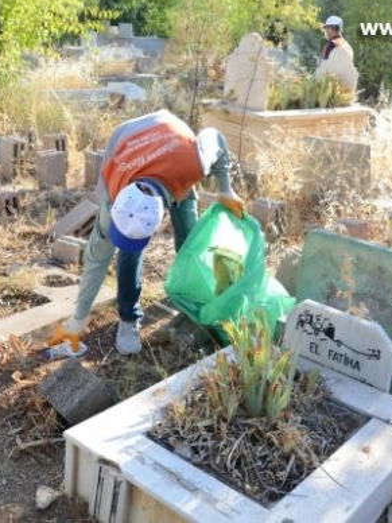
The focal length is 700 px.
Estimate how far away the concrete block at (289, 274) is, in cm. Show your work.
Edges: (297, 248), (290, 294)
Real span: about 26.8 cm
Apparent span = sqrt((297 - 290)^2 + (294 - 248)^2) = 47 px
Depth = focal length * real span / apparent span = 700 * 26.8 / 47 = 399.1 cm
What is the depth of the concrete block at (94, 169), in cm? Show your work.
Edges: (93, 150), (93, 186)
Real span: about 33.1 cm
Apparent span = 186 - 150 = 36 px
Depth = focal length * real span / apparent span = 700 * 33.1 / 36 = 643.6 cm
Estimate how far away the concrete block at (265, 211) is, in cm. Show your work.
Edges: (256, 198), (278, 220)
Real span: about 23.5 cm
Apparent span = sqrt((278 - 256)^2 + (220 - 198)^2) = 31 px
Depth = focal length * real span / apparent span = 700 * 23.5 / 31 = 530.6 cm
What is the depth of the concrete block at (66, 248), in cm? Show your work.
Edges: (51, 246), (86, 246)
Real span: about 22.6 cm
Apparent span = 86 - 51 = 35 px
Depth = focal length * real span / apparent span = 700 * 22.6 / 35 = 452.0 cm
